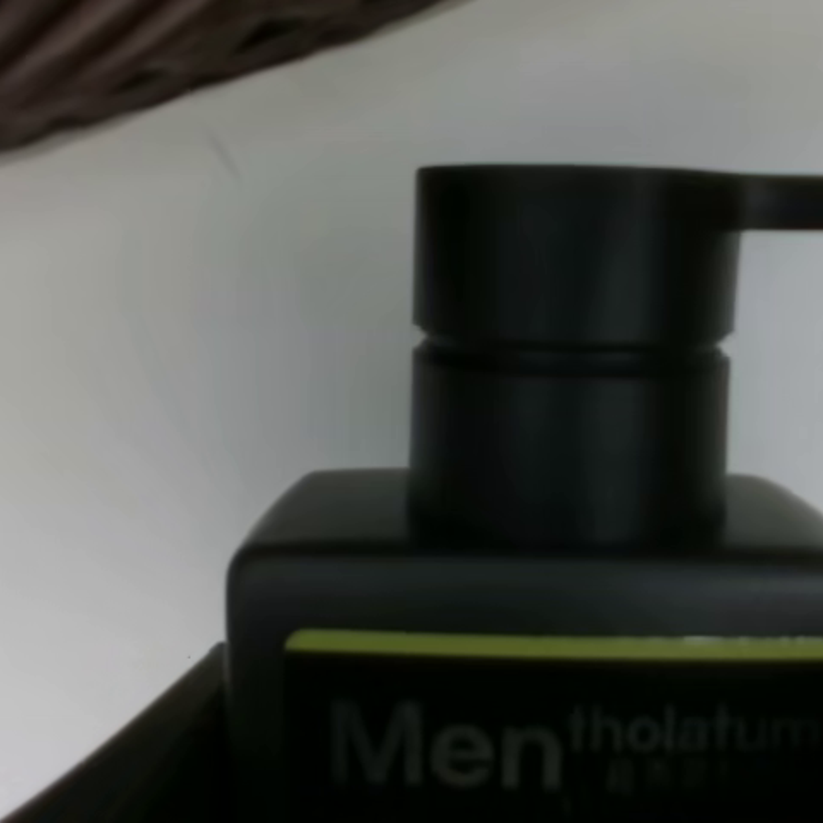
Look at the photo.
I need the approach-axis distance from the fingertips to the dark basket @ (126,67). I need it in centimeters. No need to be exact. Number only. 6
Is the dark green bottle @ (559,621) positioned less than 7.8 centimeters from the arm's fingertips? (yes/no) yes
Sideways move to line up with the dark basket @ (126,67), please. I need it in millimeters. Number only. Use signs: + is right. -61
